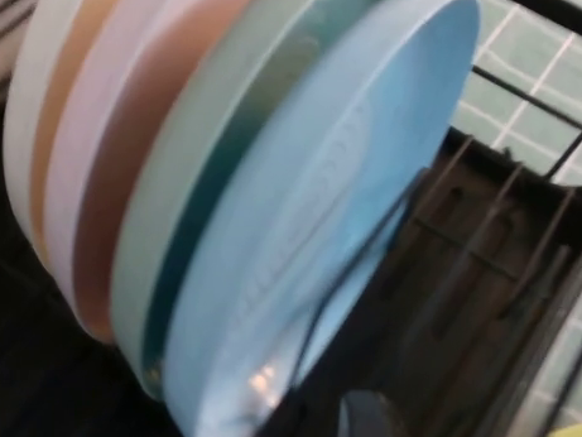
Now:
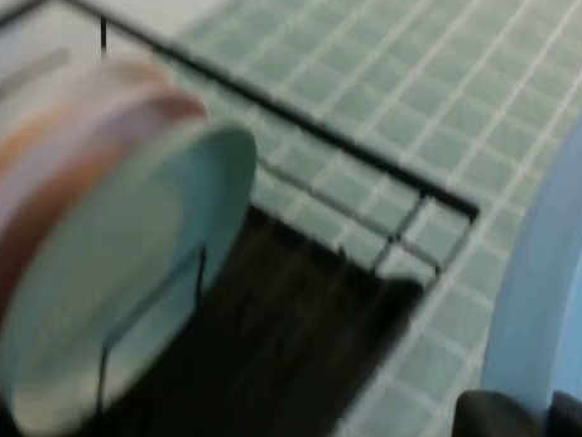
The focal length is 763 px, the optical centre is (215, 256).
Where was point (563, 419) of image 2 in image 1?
on the gripper
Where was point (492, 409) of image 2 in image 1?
on the gripper
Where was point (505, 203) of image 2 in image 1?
out of view
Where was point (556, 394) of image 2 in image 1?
on the gripper
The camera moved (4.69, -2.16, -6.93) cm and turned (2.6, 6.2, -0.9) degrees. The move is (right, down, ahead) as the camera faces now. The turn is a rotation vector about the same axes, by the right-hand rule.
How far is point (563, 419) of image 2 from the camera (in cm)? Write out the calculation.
Same point in image 1: it moves with the camera, so can't triangulate
Depth ≈ 10.2 cm
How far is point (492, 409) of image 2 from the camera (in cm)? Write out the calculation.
Same point in image 1: it moves with the camera, so can't triangulate
Depth ≈ 10.5 cm
